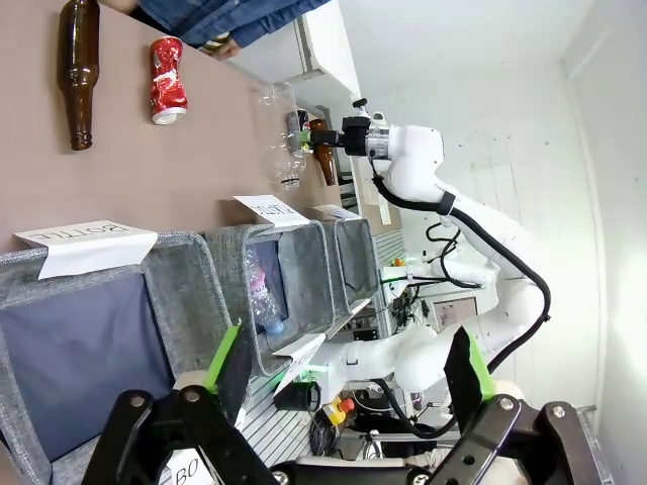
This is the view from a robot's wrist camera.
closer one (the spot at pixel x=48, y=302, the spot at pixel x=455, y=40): the spot at pixel x=48, y=302
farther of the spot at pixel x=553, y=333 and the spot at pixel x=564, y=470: the spot at pixel x=553, y=333
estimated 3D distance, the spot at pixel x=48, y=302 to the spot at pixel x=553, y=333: 4012 millimetres
